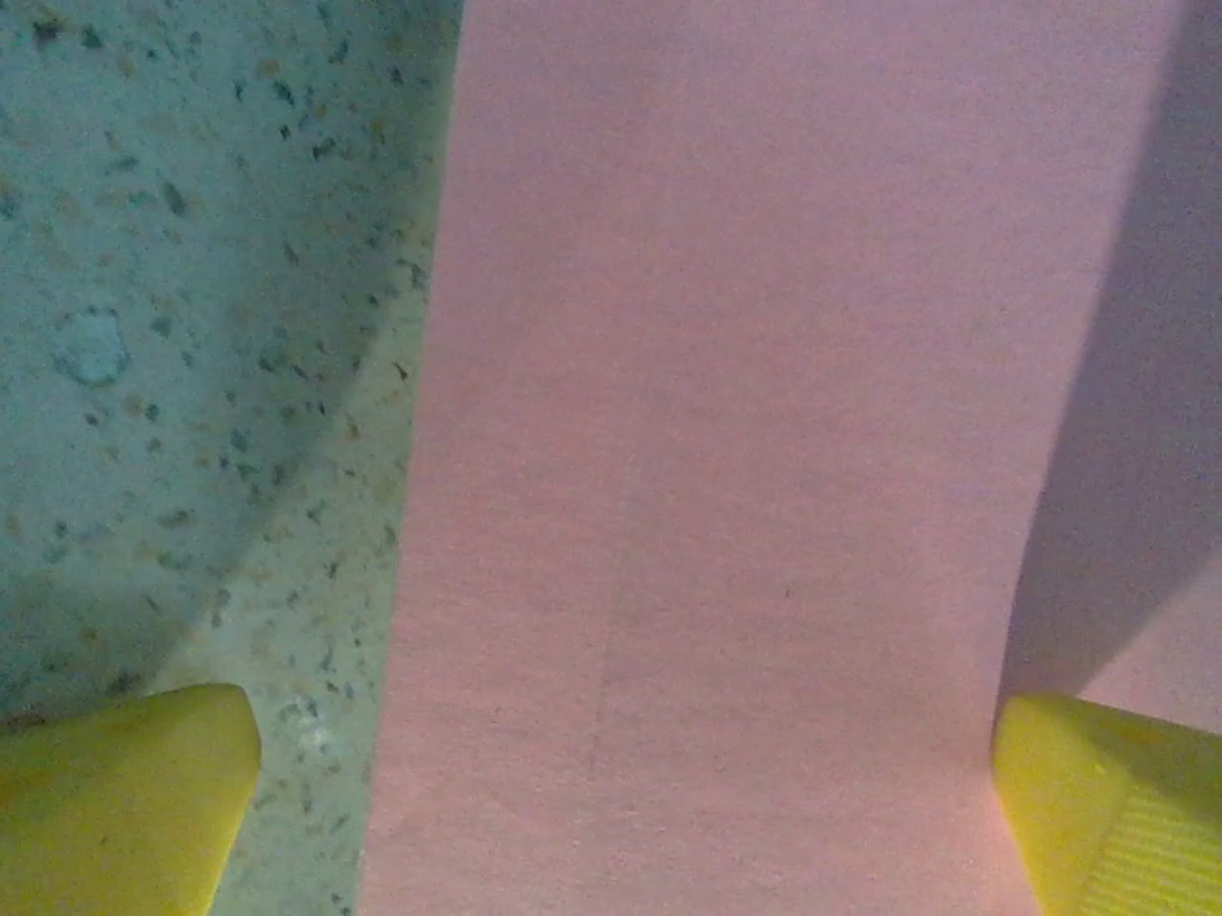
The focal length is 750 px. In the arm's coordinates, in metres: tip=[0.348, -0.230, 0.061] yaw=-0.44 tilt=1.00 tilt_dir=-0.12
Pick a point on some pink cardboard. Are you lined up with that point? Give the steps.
Pink cardboard: pixel (791, 266)
Where the gripper would land if it went straight down: (600, 721)
Offset right in the picture: about 0.016 m
Offset up in the picture: about 0.056 m
Picture right, in the arm's axes = (cos(yaw), sin(yaw)) = (cos(-0.44), sin(-0.44)) = (0.905, -0.426)
Picture up, in the arm's axes = (-sin(yaw), cos(yaw)) = (0.426, 0.905)
Move = offset right * picture right + offset up * picture up = 0.016 * (0.905, -0.426) + 0.056 * (0.426, 0.905) = (0.038, 0.044) m
Target = tip + move = (0.348, -0.230) + (0.038, 0.044) = (0.386, -0.186) m
Distance to move = sqrt(0.038^2 + 0.044^2) = 0.058 m
Lined up (within 0.02 m)? 0.058 >= 0.02, so no
